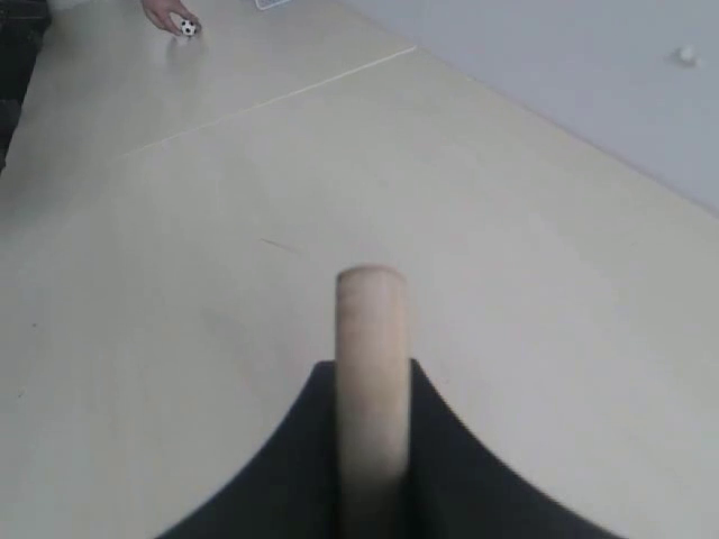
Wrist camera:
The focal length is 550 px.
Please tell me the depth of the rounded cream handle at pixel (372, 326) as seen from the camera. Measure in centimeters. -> 8.5 centimeters
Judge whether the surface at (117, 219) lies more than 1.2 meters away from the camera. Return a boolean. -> False
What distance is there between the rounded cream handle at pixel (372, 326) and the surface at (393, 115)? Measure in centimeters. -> 70.6 centimeters
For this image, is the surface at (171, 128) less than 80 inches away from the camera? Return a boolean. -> True
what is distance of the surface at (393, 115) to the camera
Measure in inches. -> 30.0 inches
